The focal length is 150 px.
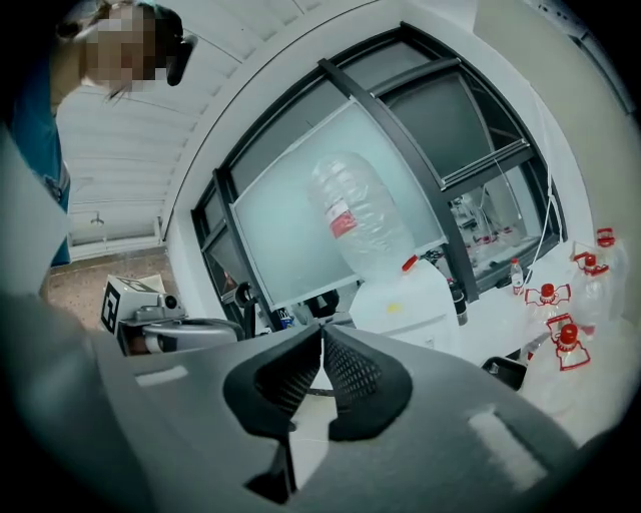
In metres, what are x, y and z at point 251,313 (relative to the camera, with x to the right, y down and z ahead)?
(-0.459, 0.416, 0.913)

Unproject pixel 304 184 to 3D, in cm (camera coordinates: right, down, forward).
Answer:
(-12.4, -51.1, 111.5)

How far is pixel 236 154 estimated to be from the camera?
4.650 ft

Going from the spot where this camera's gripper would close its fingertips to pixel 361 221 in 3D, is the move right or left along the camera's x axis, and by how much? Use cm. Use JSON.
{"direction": "right", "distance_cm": 12.3}

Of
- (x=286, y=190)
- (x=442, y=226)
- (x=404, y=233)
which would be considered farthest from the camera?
(x=286, y=190)

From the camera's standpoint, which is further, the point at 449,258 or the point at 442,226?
the point at 449,258

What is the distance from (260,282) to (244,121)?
163.5cm

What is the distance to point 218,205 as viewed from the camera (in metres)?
1.723

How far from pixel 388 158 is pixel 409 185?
0.734ft

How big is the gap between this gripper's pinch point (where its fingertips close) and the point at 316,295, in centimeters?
115.0

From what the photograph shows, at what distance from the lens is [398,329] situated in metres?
0.390

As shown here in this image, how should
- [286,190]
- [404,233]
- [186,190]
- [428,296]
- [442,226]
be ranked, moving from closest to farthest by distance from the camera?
[428,296], [404,233], [442,226], [286,190], [186,190]

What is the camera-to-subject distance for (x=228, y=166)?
1.526 metres

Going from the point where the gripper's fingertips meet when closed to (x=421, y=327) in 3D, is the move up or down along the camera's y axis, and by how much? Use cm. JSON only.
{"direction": "down", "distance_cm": 17.9}

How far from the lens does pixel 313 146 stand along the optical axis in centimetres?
103.5

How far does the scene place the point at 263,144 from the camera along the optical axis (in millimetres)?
1293

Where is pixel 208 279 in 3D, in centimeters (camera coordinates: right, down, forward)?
(-154.1, 39.2, 178.6)

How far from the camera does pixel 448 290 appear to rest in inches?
12.63

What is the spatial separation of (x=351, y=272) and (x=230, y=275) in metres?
1.525

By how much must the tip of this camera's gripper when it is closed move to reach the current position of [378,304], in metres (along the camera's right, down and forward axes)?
(0.170, 0.100, 0.297)

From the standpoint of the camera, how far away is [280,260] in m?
1.317

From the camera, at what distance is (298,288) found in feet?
4.203

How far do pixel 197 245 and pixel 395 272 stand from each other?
2425 mm

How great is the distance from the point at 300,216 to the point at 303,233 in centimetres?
13.7

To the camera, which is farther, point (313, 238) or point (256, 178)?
point (256, 178)

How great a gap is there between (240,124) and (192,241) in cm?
164.9

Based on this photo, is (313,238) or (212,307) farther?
(212,307)
